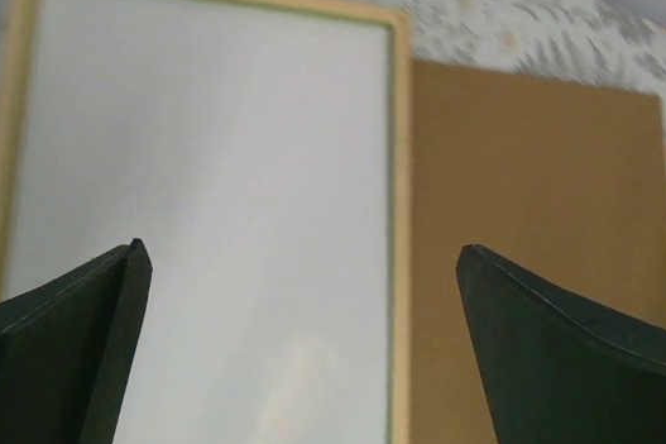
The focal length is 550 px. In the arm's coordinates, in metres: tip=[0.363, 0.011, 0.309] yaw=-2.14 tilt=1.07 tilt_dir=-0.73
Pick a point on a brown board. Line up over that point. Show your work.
Brown board: at (537, 149)
Going straight down, the gripper lands at: (202, 268)
Offset right in the picture ≈ 0.320 m
Offset up in the picture ≈ 0.117 m
Picture right, in the arm's axes = (cos(yaw), sin(yaw)) = (cos(-2.14), sin(-2.14)) = (-0.539, -0.842)
Picture up, in the arm's axes = (-sin(yaw), cos(yaw)) = (0.842, -0.539)
Move = offset right × picture right + offset up × picture up = 0.320 × (-0.539, -0.842) + 0.117 × (0.842, -0.539) = (-0.074, -0.333) m
New position = tip + move = (0.363, 0.011) + (-0.074, -0.333) = (0.289, -0.322) m
Length of the move = √((-0.074)² + (-0.333)²) = 0.341 m
Lined up before moving (within 0.02 m)? 0.341 ≥ 0.02, so no
